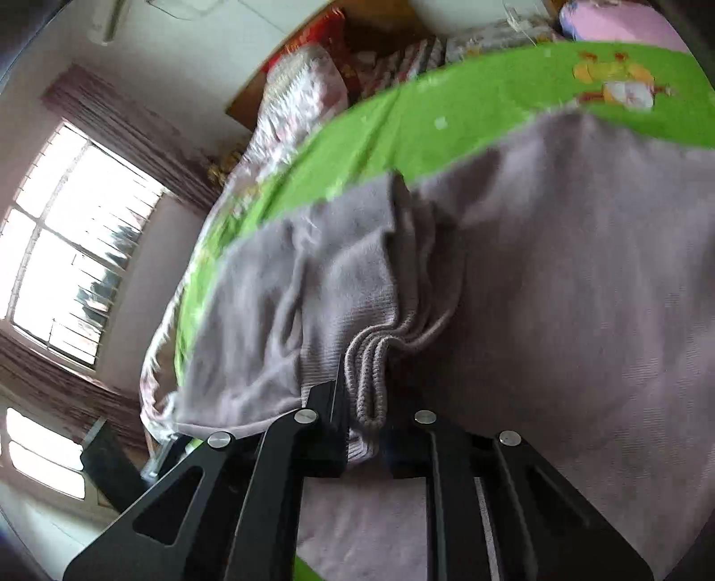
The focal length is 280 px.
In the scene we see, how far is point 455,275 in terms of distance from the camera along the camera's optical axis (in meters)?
0.135

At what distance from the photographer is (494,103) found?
18.6 cm

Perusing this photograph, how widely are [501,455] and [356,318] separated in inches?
3.15

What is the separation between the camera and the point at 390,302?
11.4cm

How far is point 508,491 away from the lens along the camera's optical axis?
0.162 feet

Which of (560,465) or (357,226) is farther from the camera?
(357,226)

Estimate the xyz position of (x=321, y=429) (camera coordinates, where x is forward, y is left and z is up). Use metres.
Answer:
(0.078, 0.011, -0.040)

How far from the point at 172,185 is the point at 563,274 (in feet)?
7.708

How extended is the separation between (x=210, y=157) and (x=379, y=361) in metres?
2.595

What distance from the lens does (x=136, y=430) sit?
1.329 metres

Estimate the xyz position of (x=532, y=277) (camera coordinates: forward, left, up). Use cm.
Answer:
(11.4, -8.3, 1.0)

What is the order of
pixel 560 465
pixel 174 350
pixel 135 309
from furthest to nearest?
pixel 135 309, pixel 174 350, pixel 560 465

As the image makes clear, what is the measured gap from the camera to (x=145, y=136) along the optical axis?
148.5cm

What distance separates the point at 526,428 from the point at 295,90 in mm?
1302

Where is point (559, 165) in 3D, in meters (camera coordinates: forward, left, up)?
(0.111, -0.113, 0.074)

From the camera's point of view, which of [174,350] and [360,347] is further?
[174,350]

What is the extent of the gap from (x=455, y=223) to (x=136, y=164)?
2412mm

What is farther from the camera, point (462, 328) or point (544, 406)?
point (462, 328)

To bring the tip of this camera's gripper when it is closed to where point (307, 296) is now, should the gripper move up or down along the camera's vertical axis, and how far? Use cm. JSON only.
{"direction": "up", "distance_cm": 3.7}

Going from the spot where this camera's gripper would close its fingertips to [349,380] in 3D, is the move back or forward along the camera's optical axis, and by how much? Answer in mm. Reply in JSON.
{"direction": "back", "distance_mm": 29}

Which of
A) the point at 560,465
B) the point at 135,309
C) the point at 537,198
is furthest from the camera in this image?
the point at 135,309

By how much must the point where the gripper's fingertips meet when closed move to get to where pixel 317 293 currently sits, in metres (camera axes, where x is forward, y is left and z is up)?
(0.014, 0.022, 0.039)

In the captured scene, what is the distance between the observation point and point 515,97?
0.562 feet

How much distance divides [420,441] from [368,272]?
0.075 m

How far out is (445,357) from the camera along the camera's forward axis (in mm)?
129

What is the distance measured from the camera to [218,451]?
6.2 centimetres

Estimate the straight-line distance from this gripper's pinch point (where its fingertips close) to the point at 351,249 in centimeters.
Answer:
6.1
